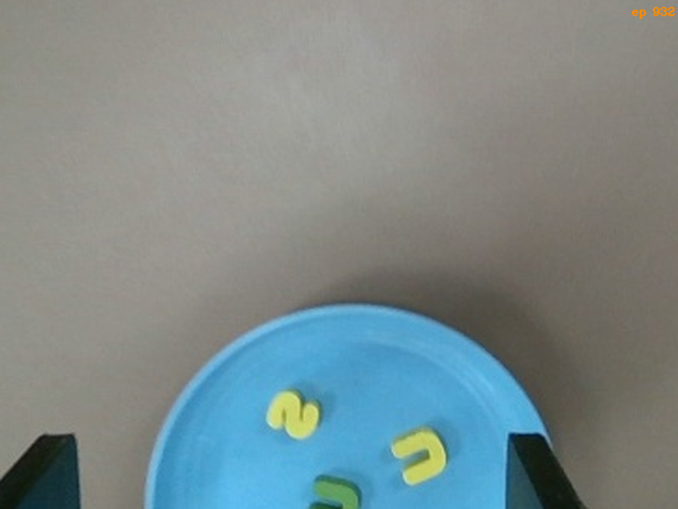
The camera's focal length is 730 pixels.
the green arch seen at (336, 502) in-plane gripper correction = 0 inches to the right, 5 inches down
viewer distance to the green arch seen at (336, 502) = 14 inches
